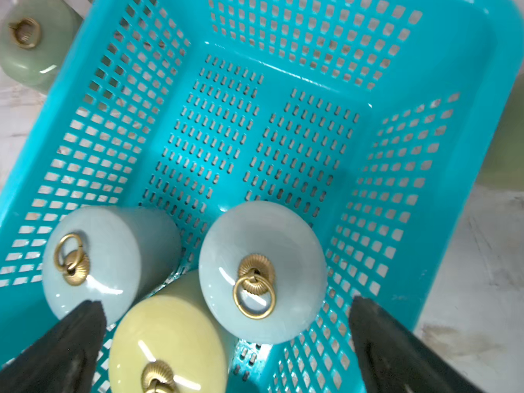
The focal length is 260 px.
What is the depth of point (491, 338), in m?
0.208
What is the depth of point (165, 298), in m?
0.171
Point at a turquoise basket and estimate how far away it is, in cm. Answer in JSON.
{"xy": [491, 53], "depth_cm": 13.9}
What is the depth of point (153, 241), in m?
0.202
